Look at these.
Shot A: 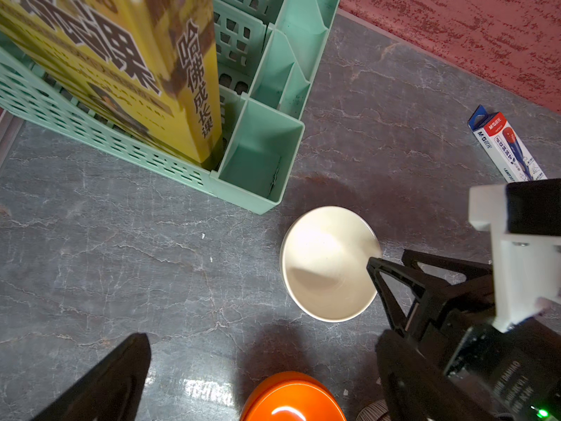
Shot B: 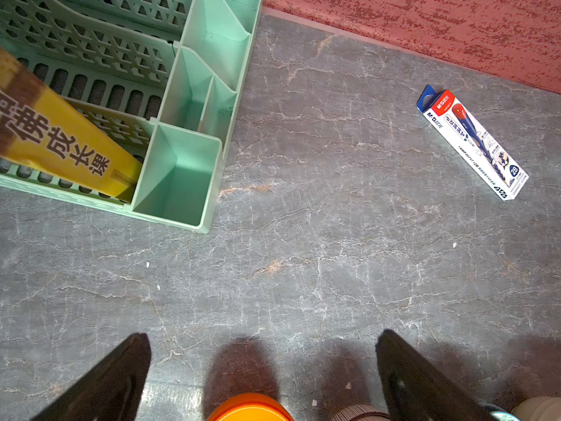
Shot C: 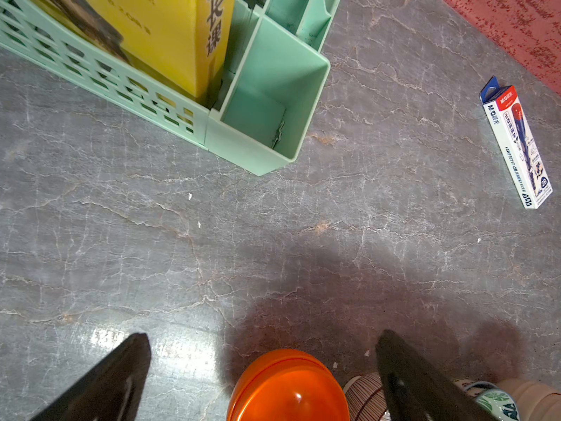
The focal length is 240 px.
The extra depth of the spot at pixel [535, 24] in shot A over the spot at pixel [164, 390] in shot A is 4.0 inches.
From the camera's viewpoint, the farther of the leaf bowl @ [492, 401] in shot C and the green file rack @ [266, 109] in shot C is the leaf bowl.
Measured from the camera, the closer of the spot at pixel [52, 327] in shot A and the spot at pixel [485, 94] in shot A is the spot at pixel [52, 327] in shot A.
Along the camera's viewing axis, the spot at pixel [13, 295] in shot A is 9.2 inches out.
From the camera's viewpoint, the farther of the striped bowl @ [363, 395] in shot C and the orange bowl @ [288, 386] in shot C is the striped bowl.
